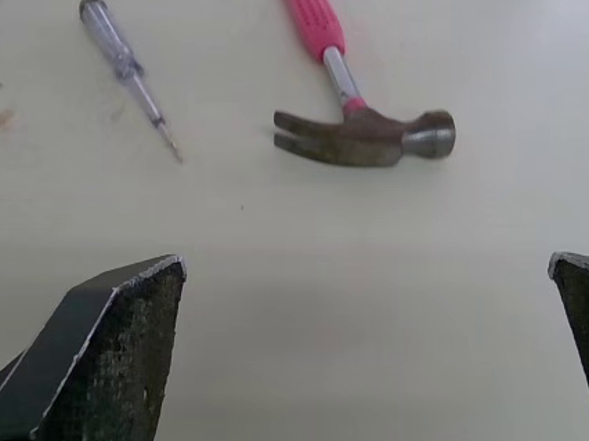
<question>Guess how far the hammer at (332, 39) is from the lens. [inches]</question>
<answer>~11.3 in</answer>
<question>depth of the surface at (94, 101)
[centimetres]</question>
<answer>~25.3 cm</answer>
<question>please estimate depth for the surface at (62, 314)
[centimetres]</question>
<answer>~6.9 cm</answer>
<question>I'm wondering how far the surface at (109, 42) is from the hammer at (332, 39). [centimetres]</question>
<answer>~11.3 cm</answer>
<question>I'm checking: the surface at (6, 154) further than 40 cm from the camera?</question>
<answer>No</answer>
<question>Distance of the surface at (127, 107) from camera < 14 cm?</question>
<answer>No</answer>
